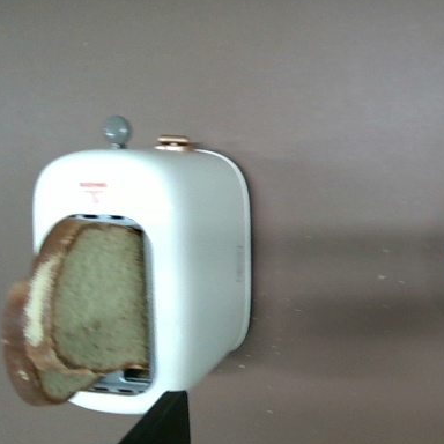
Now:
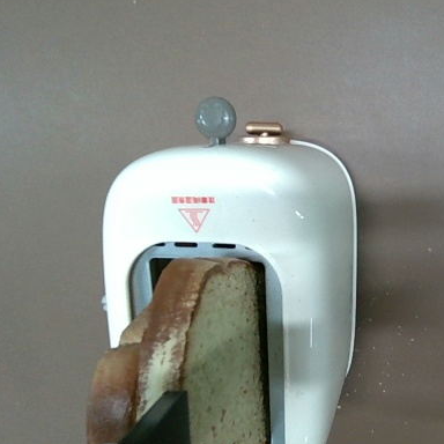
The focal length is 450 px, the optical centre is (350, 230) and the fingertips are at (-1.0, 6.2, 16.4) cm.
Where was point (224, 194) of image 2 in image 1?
[115, 181]
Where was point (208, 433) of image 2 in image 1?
[79, 329]
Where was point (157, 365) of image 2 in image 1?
[40, 276]
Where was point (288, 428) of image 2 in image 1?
[158, 349]
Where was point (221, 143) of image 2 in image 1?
[122, 148]
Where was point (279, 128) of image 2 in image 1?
[186, 140]
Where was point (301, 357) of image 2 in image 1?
[167, 297]
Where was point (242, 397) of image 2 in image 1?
[120, 320]
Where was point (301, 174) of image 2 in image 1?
[173, 168]
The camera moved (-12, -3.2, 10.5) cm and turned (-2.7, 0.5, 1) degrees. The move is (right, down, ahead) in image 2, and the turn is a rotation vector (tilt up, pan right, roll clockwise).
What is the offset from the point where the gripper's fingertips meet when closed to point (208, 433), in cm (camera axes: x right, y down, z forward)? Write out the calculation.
In image 1: (79, 329)
Lens distortion: small
Without the rotation = (79, 329) rotated by (2.7, -0.5, -1) degrees = (78, 312)
Disparity in x = 78 - 208 = -130 px
Pixels from centre = 78 - 350 = -272 px
Depth = (focal length · move right - pixels from centre · move ahead) / disparity = (450 · (-12) - (-272) · 10.5) / (-130) = (-5400 - (-2856)) / (-130) = -2544 / (-130) = 19.6 cm
Right of the camera = (x - centre x) · depth / focal length = (208 - 350) · 19.6 / 450 = -6.2 cm
Down from the camera = (y - centre y) · depth / focal length = (433 - 230) · 19.6 / 450 = 8.8 cm
From the fingertips = (right, down, depth) - fingertips = (-6.2, 8.8, 19.6) - (-1.0, 6.2, 16.4) = (-5.2, 2.6, 3.2) cm
Is that point where the fingertips would close? no
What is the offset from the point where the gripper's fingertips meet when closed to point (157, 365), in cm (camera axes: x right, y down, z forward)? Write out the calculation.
In image 1: (40, 276)
Lens distortion: small
Without the rotation = (40, 276) rotated by (2.7, -0.5, -1) degrees = (36, 260)
Disparity in x = 36 - 157 = -121 px
Pixels from centre = 36 - 350 = -314 px
Depth = (focal length · move right - pixels from centre · move ahead) / disparity = (450 · (-12) - (-314) · 10.5) / (-121) = (-5400 - (-3297)) / (-121) = -2103 / (-121) = 17.4 cm
Right of the camera = (x - centre x) · depth / focal length = (157 - 350) · 17.4 / 450 = -7.5 cm
Down from the camera = (y - centre y) · depth / focal length = (365 - 230) · 17.4 / 450 = 5.2 cm
From the fingertips = (right, down, depth) - fingertips = (-7.5, 5.2, 17.4) - (-1.0, 6.2, 16.4) = (-6.5, -1.0, 1.0) cm
Is that point where the fingertips would close? no
